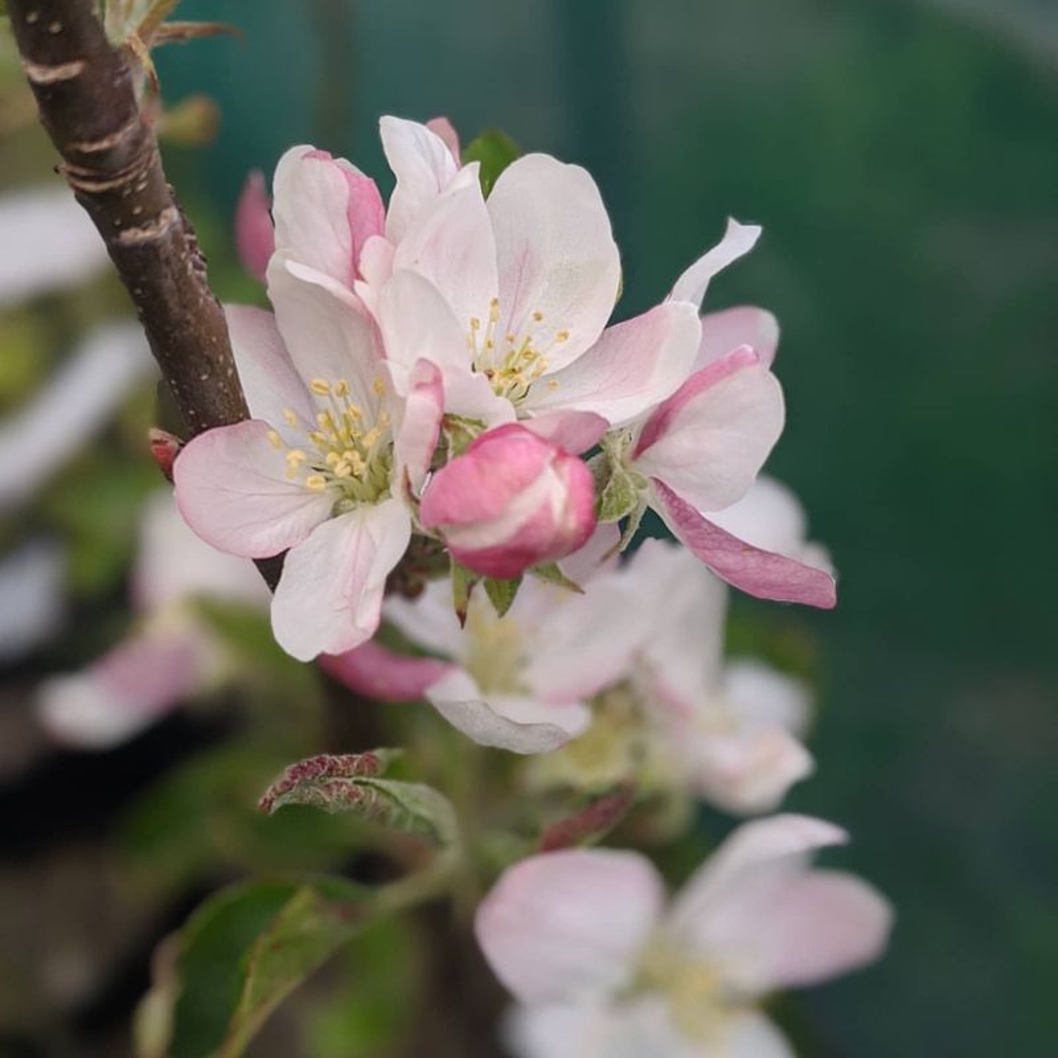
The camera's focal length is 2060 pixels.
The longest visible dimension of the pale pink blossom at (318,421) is 4.4 centimeters.
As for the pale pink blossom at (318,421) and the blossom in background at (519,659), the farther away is the blossom in background.
